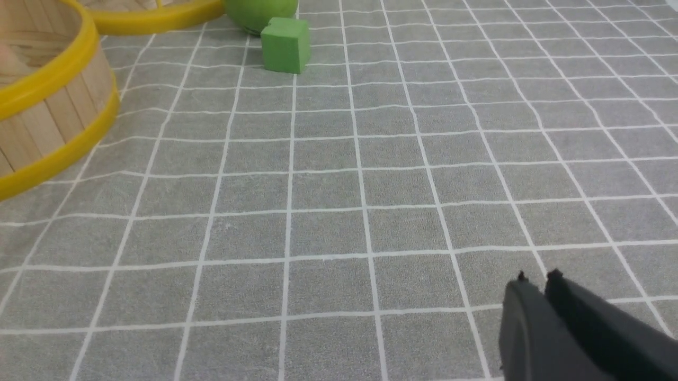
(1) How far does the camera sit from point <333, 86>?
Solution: about 42.5cm
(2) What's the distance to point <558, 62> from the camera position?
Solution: about 45.8cm
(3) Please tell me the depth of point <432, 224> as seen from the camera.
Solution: about 30.1cm
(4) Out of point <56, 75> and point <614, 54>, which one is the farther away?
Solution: point <614, 54>
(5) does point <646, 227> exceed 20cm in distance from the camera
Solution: yes
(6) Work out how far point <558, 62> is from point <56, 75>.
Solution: about 41.7cm
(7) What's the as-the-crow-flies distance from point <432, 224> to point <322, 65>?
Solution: about 22.1cm
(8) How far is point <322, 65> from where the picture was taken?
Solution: about 45.1cm
